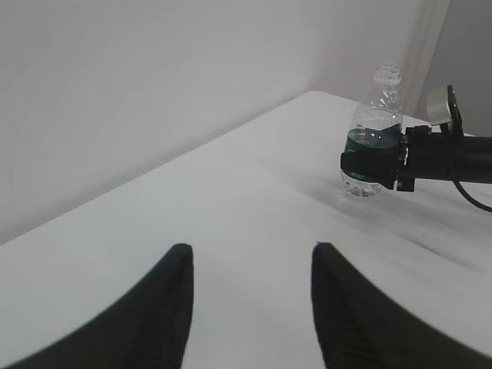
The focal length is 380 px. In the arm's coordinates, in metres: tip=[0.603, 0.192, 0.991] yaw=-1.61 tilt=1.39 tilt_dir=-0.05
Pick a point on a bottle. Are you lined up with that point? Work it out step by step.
Bottle: at (374, 130)
Where the gripper would land if it went straight down: below the picture
Offset right in the picture ≈ 0.161 m
Offset up in the picture ≈ 0.341 m
Picture right, in the arm's axes = (cos(yaw), sin(yaw)) = (cos(-1.61), sin(-1.61)) = (-0.039, -0.999)
Picture up, in the arm's axes = (-sin(yaw), cos(yaw)) = (0.999, -0.039)
Move = offset right × picture right + offset up × picture up = 0.161 × (-0.039, -0.999) + 0.341 × (0.999, -0.039) = (0.334, -0.174) m
Goal = tip + move = (0.603, 0.192) + (0.334, -0.174) = (0.937, 0.018) m
Length of the move = √(0.334² + (-0.174)²) = 0.377 m
Lined up (within 0.02 m)? 0.377 ≥ 0.02, so no
